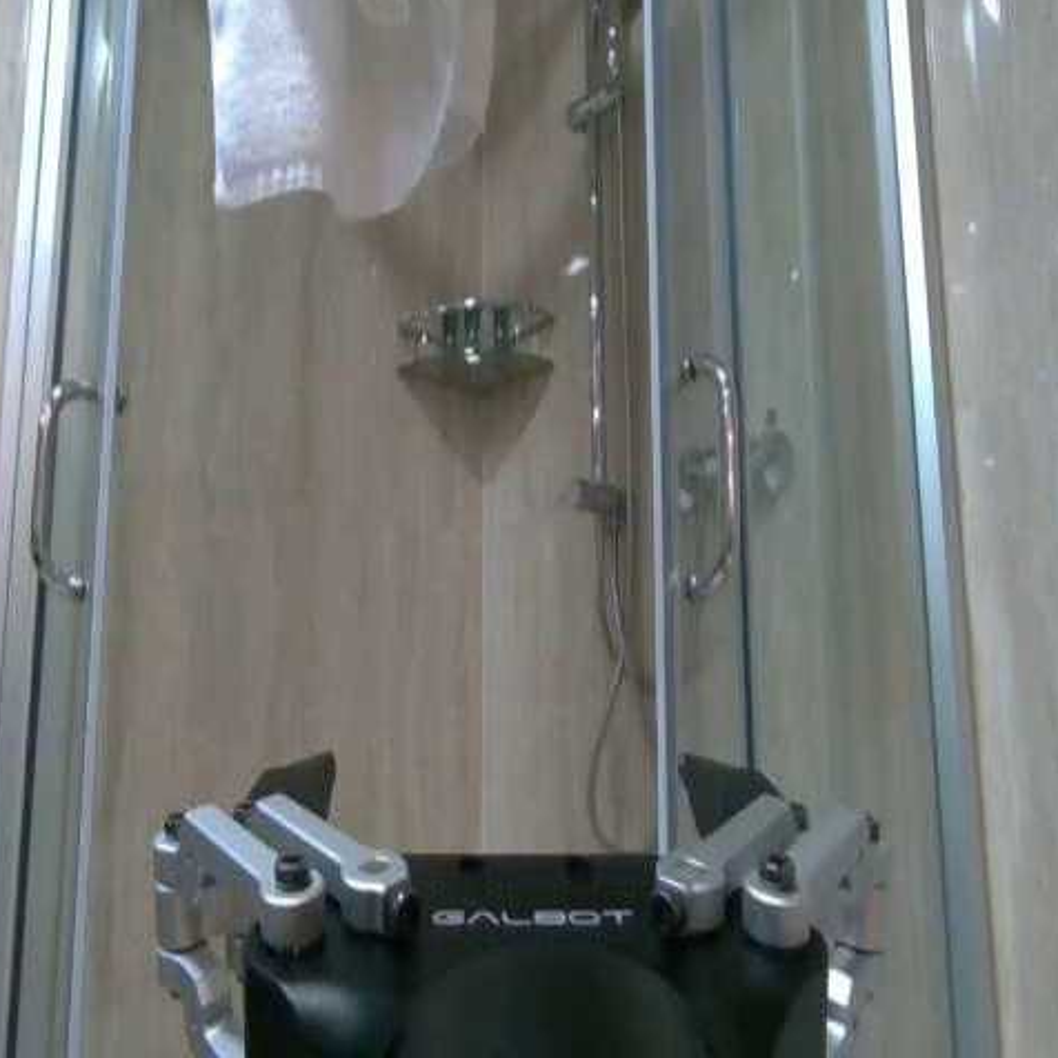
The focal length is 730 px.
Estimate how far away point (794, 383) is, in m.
1.026
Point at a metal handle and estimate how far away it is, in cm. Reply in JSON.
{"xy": [67, 392], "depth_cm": 68.5}
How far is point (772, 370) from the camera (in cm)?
106.1
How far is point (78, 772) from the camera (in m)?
0.605
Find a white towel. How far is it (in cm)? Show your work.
Pixel: (347, 92)
Endpoints: (214, 104), (485, 104)
Span in pixels = 485 - 214 = 271 px
Real span ≈ 20.2 cm
Depth = focal length · real span / span in pixels = 730 · 20.2 / 271 = 54.4 cm
